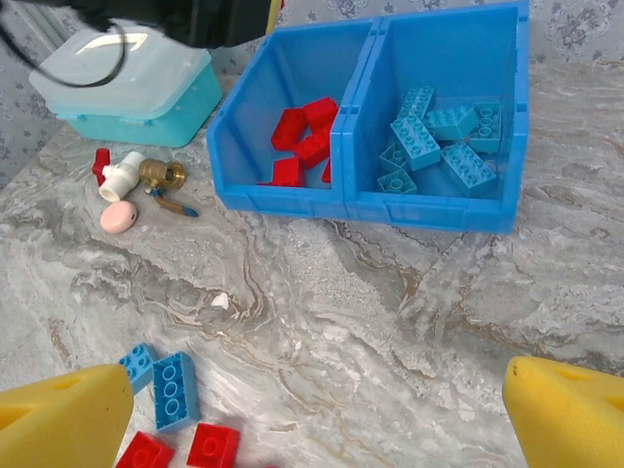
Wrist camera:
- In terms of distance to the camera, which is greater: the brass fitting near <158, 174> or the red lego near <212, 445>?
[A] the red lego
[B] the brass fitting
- [B]
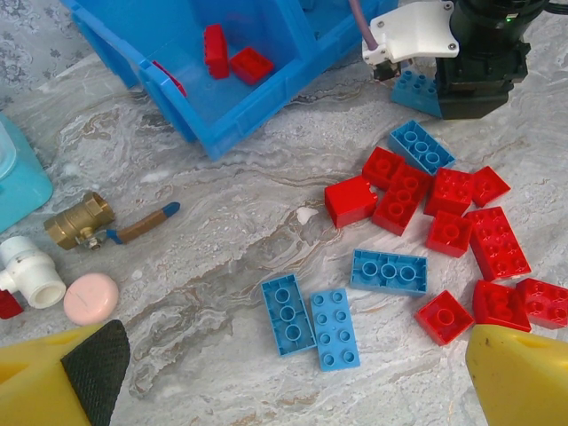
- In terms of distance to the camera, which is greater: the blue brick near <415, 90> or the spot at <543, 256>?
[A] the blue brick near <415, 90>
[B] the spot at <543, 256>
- [A]
